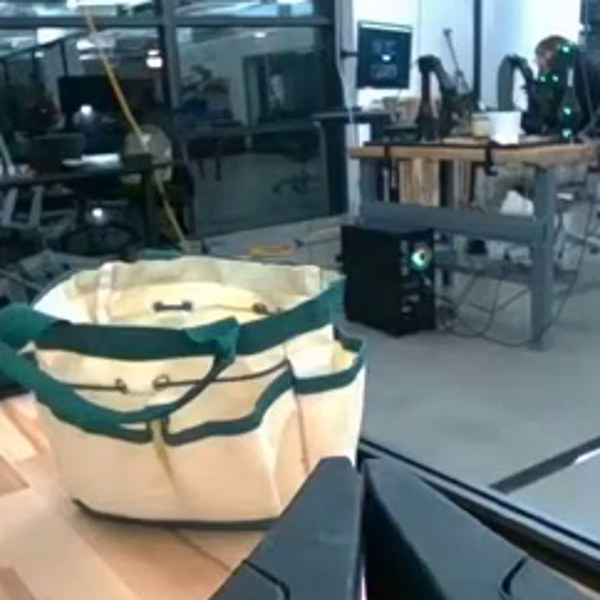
Operator: In the real world, how wide is the gardening bag at 192,370?
Robot: 19.0 cm.
Operator: What distance is the dark green handle strap at 16,328 from the camera at?
Robot: 46.3 cm.
